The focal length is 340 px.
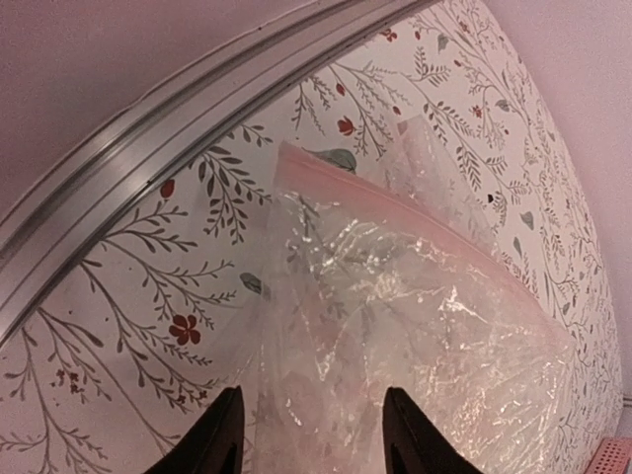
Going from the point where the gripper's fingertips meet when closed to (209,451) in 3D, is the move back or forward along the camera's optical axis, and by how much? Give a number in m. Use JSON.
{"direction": "back", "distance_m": 0.033}

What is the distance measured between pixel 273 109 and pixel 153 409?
0.156 meters

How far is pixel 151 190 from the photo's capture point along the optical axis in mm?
135

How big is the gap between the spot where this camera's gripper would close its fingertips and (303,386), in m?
0.066

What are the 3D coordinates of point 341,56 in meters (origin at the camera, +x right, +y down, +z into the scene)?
(0.018, -0.112, 0.194)

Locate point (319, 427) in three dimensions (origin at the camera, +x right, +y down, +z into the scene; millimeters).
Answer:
(3, 101, 155)

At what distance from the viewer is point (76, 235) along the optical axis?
11.7 cm

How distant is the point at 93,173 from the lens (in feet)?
0.407

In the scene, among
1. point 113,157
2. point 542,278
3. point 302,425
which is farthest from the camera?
point 542,278

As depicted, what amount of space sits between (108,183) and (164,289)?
0.053m

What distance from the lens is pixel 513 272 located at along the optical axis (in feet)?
0.862

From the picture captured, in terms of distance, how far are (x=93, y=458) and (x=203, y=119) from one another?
0.168 m

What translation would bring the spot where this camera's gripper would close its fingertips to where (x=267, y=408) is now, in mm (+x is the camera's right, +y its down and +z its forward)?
(-22, 33, 53)

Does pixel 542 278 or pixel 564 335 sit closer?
pixel 542 278

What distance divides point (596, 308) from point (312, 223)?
0.536 metres

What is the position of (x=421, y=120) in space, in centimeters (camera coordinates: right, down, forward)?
(7.7, -7.9, 22.1)

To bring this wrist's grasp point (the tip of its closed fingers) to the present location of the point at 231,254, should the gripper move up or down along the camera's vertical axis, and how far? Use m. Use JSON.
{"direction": "up", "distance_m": 0.042}

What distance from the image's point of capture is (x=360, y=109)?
19.5 centimetres

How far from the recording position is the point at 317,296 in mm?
164

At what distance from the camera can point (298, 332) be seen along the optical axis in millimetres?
158

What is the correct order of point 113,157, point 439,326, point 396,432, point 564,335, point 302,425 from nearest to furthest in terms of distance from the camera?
point 396,432
point 113,157
point 302,425
point 439,326
point 564,335

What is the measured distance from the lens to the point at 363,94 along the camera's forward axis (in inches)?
7.81

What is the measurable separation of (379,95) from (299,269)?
0.126 m

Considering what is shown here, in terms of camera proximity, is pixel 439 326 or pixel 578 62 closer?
pixel 439 326

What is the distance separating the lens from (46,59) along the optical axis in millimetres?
107

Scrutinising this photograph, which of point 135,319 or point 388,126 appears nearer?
point 135,319

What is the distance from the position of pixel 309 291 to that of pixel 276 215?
0.131 ft
